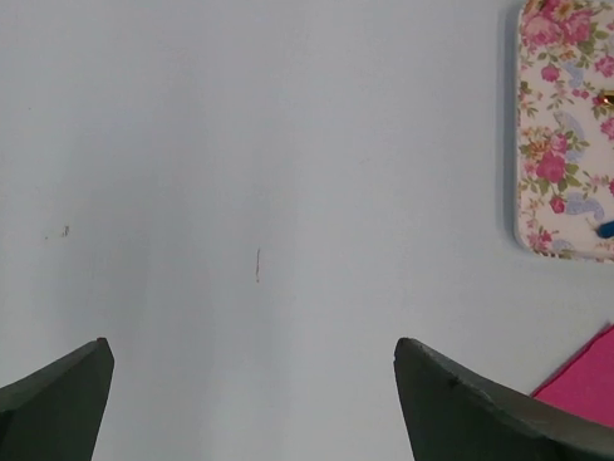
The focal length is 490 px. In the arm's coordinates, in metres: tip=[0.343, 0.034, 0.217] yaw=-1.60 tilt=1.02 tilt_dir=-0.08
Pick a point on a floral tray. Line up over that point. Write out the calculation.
Floral tray: at (585, 153)
Spot straight below the gripper: (231, 355)
Error right in the picture ≈ 0.284 m
Error up in the picture ≈ 0.158 m
Picture right, in the arm's axes = (cos(yaw), sin(yaw)) = (cos(-1.60), sin(-1.60)) = (-0.029, -1.000)
Picture up, in the arm's axes = (-sin(yaw), cos(yaw)) = (1.000, -0.029)
Move = error right · picture right + error up · picture up = 0.284 · (-0.029, -1.000) + 0.158 · (1.000, -0.029) = (0.150, -0.289) m
Target = tip + move = (0.343, 0.034) + (0.150, -0.289) = (0.493, -0.255) m
Distance to move = √(0.150² + (-0.289)²) = 0.326 m
Lined up already (within 0.02 m)? 0.326 ≥ 0.02, so no
